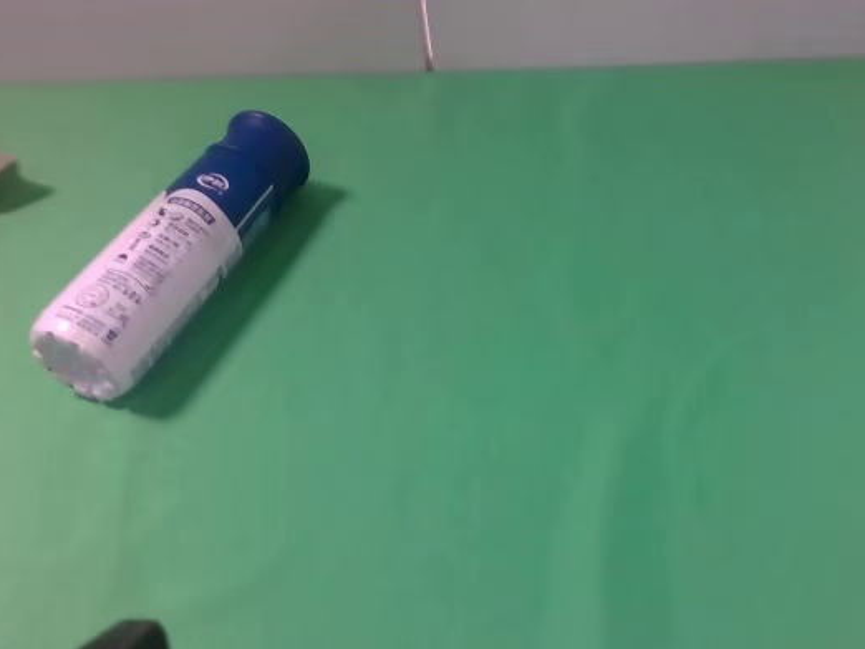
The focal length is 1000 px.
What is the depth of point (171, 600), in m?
0.395
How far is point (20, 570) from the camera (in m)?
0.406
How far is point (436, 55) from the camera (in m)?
0.635
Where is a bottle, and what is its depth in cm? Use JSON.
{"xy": [164, 250], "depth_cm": 46.3}
